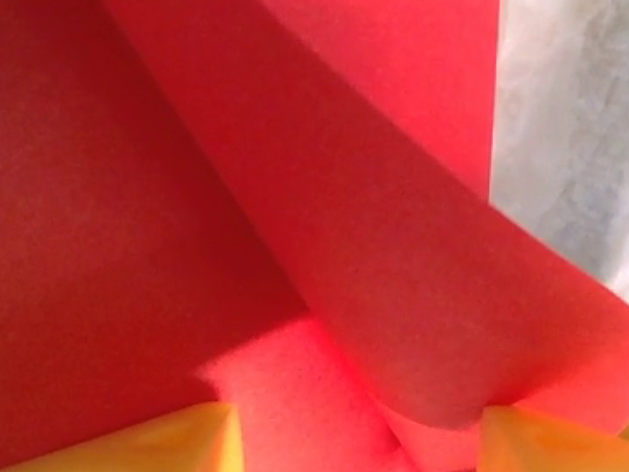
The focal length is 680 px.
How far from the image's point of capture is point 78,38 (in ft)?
0.21

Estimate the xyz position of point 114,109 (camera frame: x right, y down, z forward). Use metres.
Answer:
(-0.020, -0.013, 0.067)

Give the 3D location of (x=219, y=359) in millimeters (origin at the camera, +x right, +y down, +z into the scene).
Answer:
(-12, 15, 86)

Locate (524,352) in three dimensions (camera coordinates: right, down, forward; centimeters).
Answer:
(2.7, 1.5, 8.6)

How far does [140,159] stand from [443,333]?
0.138 feet

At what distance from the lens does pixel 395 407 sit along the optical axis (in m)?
0.10

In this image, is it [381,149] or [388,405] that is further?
[388,405]

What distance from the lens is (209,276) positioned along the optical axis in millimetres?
81

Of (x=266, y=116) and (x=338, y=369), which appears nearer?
(x=266, y=116)

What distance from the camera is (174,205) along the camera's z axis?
0.248 feet

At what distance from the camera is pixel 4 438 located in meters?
0.07

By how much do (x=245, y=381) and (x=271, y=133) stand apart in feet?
0.11

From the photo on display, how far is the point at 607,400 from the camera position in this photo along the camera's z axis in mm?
94

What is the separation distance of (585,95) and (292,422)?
103mm

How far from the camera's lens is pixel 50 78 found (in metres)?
0.06

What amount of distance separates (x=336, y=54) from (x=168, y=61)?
2.1 centimetres

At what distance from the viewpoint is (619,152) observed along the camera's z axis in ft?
0.58

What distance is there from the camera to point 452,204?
0.08 metres

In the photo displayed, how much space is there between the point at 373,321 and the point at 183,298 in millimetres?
24

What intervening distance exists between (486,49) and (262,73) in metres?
0.04
